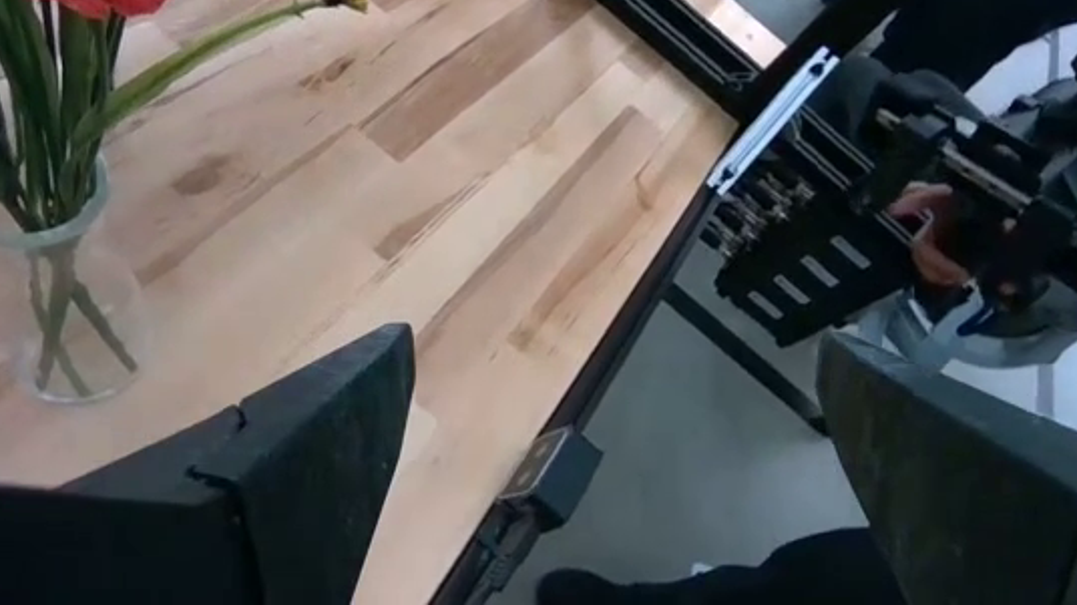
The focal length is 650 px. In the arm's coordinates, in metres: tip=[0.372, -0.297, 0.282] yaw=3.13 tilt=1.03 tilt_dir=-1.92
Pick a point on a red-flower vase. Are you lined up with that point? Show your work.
Red-flower vase: at (49, 286)
Going straight down, the gripper lands at: (309, 567)
Error right in the picture ≈ -0.127 m
Error up in the picture ≈ 0.076 m
Picture right, in the arm's axes = (cos(yaw), sin(yaw)) = (cos(3.13), sin(3.13)) = (-1.000, 0.012)
Picture up, in the arm's axes = (-sin(yaw), cos(yaw)) = (-0.012, -1.000)
Move = error right × picture right + error up × picture up = -0.127 × (-1.000, 0.012) + 0.076 × (-0.012, -1.000) = (0.126, -0.078) m
Goal = tip + move = (0.372, -0.297) + (0.126, -0.078) = (0.498, -0.375) m
Distance to move = √(0.126² + (-0.078)²) = 0.148 m
Lined up (within 0.02 m)? 0.148 ≥ 0.02, so no
